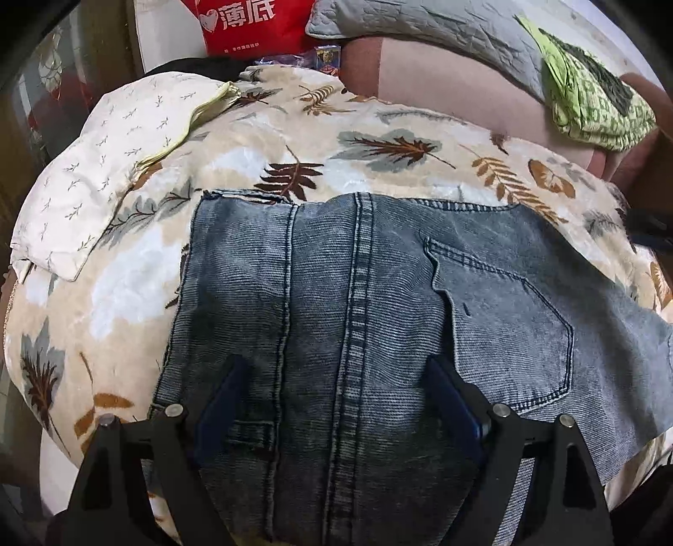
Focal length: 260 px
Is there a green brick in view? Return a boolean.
False
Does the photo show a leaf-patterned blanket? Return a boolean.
True
